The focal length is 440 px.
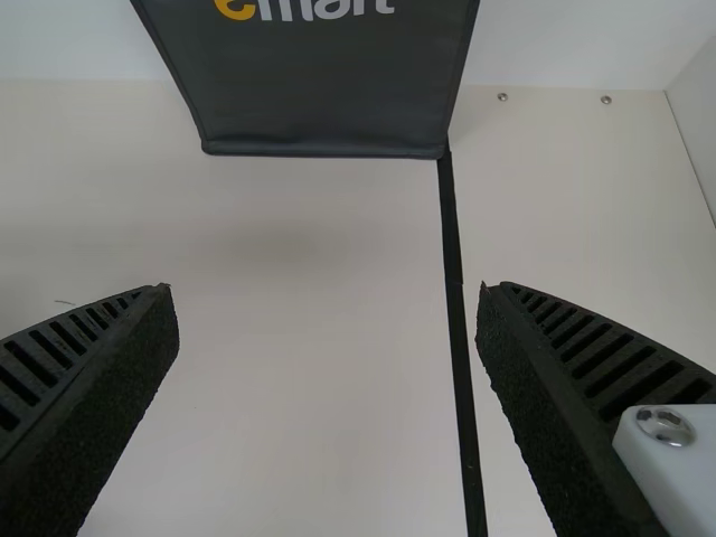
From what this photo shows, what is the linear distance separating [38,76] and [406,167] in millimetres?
509

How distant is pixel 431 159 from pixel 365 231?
129 mm

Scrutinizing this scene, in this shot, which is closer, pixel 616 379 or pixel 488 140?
pixel 616 379

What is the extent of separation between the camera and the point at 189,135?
1.801 feet

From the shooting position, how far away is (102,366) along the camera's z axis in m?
0.081

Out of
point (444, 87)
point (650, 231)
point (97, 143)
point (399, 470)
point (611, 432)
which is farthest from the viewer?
point (97, 143)

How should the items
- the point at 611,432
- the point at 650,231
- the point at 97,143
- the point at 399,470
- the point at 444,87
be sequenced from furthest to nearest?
the point at 97,143, the point at 650,231, the point at 444,87, the point at 399,470, the point at 611,432

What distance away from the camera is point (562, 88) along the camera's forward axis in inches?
23.22

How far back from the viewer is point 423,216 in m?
0.503

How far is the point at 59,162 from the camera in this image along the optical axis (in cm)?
53.0

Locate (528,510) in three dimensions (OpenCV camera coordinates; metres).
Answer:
(0.148, 0.212, 0.380)

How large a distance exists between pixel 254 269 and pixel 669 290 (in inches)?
17.61

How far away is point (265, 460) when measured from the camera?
0.394 meters

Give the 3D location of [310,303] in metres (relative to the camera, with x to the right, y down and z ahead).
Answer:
(-0.050, 0.037, 0.458)

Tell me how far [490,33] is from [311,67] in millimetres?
241

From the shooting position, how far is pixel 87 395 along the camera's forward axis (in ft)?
0.246

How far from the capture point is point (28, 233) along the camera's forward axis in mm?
489

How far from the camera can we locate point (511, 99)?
0.581m

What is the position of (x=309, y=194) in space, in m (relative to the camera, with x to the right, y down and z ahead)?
(-0.058, -0.086, 0.514)

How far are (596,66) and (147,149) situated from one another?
1.901 feet

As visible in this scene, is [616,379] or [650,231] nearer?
[616,379]

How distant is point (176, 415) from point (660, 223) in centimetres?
56.1

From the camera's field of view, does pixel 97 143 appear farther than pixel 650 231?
Yes
